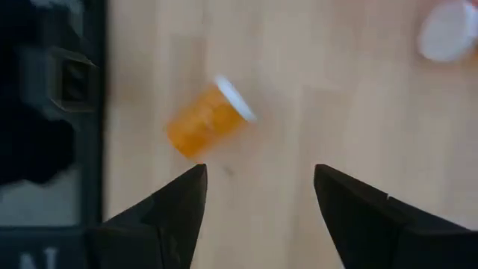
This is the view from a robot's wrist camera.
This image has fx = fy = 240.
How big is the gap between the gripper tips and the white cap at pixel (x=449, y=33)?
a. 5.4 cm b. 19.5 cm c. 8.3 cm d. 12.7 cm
b. 19.5 cm

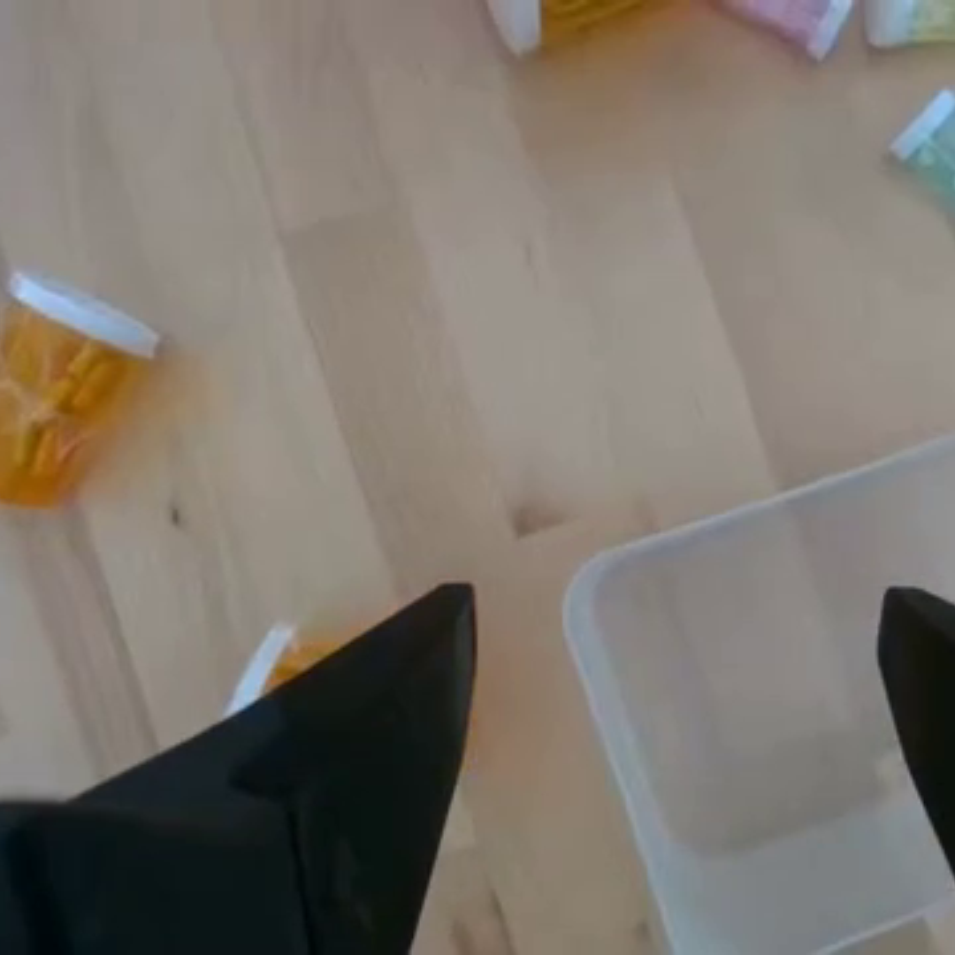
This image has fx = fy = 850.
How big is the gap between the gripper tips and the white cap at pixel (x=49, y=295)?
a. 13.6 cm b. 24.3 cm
b. 24.3 cm

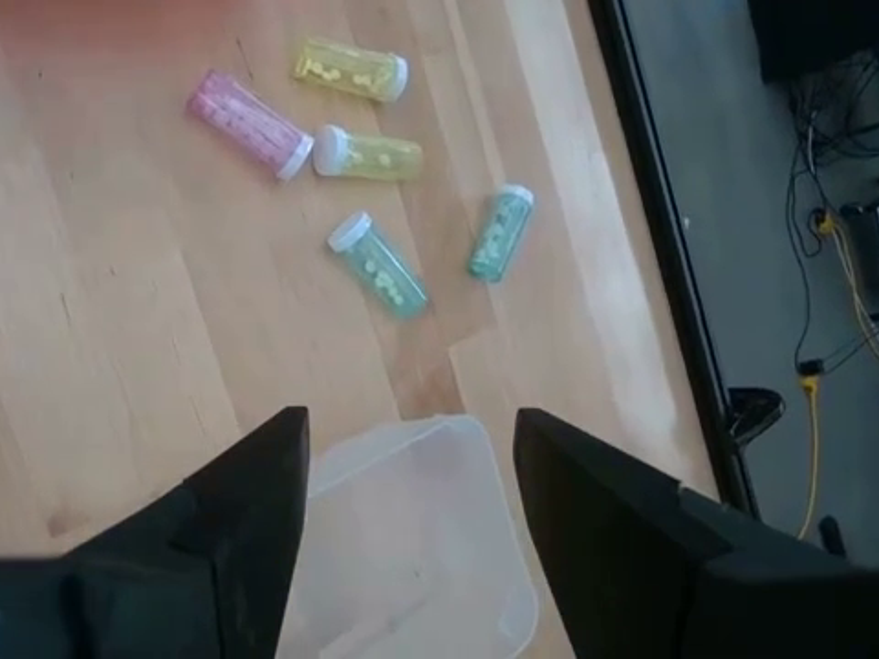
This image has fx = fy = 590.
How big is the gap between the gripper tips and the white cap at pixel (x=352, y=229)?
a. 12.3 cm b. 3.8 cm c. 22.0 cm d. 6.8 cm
c. 22.0 cm

